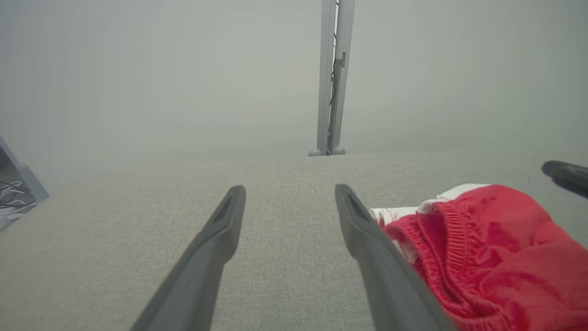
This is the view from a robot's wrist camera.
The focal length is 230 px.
For the log: distance between the spot at column 277, row 175 and the spot at column 288, row 19 in metres? A rough figure will do. Number only.
0.43

Of the spot at column 327, row 168 and the spot at column 403, row 32, which sits deeper in the scene?
spot at column 403, row 32

What distance separates the spot at column 132, row 184 from the camera in metres? A rough figure will do. Number only.
0.35

